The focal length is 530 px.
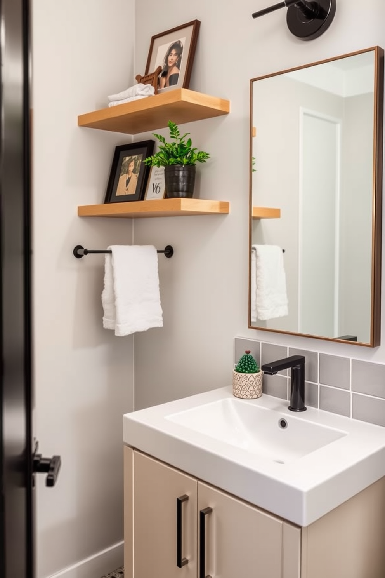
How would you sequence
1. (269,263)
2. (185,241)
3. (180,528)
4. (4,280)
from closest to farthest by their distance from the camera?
(4,280) → (180,528) → (269,263) → (185,241)

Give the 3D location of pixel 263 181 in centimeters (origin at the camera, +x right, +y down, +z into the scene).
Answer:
(23, -35, 173)

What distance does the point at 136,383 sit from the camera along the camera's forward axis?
231 centimetres

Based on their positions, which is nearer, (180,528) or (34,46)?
(180,528)

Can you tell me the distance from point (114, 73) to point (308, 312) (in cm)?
127

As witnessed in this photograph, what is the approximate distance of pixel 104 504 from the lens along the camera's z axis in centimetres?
221

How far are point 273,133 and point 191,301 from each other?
2.27ft

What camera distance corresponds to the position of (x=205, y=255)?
1.97 meters

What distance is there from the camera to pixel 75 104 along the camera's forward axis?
2023 mm

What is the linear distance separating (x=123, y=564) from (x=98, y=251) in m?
1.34

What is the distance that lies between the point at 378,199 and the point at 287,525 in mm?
865

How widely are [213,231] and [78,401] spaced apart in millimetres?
859

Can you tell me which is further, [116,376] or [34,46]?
[116,376]

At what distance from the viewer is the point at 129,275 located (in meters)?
1.96

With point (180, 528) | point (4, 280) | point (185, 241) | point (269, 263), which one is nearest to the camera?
point (4, 280)

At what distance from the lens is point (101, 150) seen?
214cm

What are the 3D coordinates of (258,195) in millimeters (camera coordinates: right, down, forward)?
(217, -305, 1745)

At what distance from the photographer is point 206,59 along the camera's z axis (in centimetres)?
191

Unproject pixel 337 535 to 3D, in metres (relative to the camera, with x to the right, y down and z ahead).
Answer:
(0.34, 0.57, 1.24)

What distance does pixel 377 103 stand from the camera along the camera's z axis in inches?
56.1

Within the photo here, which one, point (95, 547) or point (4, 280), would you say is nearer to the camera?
point (4, 280)

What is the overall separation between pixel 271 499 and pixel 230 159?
3.72ft

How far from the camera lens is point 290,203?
1.66 meters
